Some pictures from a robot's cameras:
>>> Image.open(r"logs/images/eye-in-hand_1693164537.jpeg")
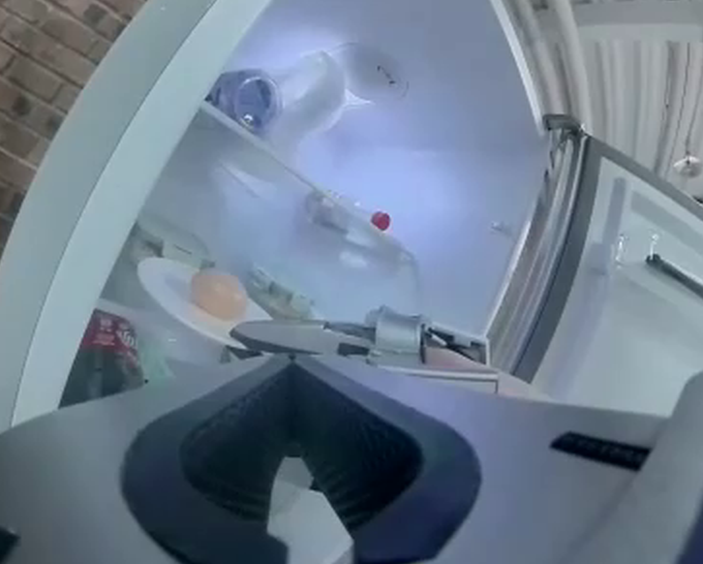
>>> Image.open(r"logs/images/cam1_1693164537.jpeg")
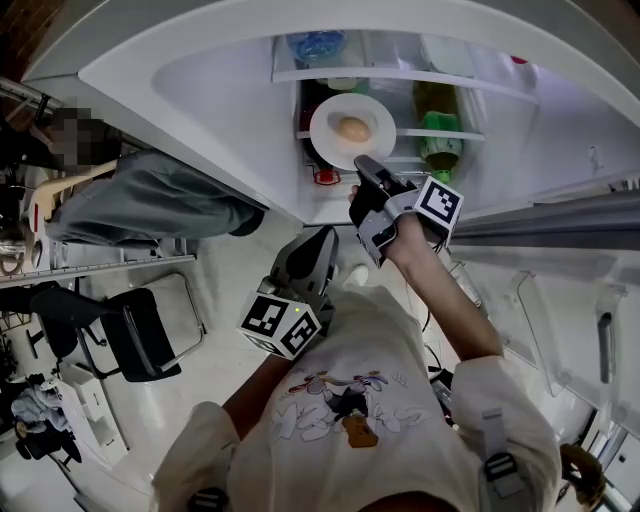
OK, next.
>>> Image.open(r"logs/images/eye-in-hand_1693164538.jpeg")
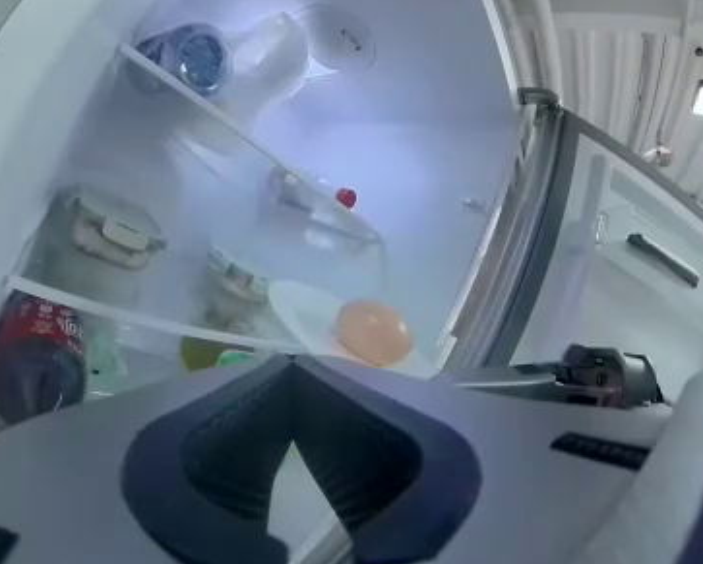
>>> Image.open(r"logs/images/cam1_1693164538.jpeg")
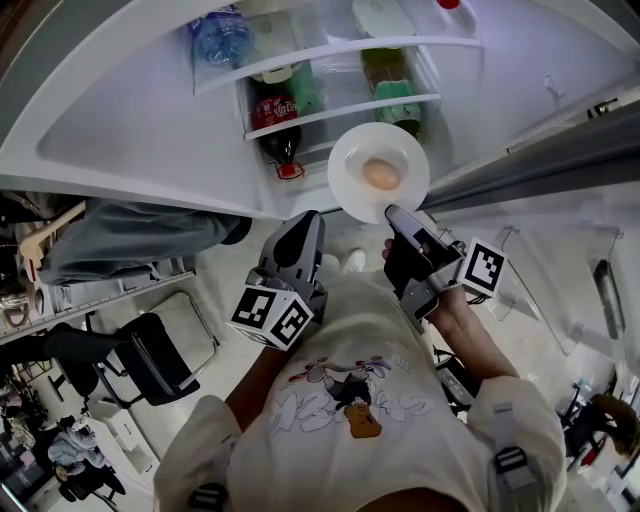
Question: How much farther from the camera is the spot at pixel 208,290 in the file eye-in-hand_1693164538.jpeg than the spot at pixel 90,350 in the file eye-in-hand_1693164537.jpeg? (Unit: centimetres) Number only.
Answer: 23.4

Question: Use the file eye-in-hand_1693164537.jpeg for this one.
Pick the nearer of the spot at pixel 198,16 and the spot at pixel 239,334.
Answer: spot at pixel 198,16

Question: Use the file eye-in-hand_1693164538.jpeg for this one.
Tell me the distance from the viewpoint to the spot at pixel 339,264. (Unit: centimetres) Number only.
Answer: 48.2

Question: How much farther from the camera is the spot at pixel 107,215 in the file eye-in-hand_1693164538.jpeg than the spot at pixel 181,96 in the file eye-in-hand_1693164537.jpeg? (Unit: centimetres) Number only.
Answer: 17.0

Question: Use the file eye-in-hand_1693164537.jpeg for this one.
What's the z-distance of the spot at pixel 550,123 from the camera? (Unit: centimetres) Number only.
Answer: 37.7

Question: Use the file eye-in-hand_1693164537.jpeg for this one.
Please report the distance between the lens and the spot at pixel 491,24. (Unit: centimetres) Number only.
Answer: 22.0

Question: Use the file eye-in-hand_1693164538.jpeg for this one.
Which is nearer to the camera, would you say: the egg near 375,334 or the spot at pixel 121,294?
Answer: egg near 375,334

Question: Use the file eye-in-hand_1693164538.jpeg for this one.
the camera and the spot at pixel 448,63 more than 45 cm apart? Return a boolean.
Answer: false

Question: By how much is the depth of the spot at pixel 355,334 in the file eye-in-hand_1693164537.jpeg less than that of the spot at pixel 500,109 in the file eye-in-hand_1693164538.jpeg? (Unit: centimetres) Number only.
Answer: 13.6

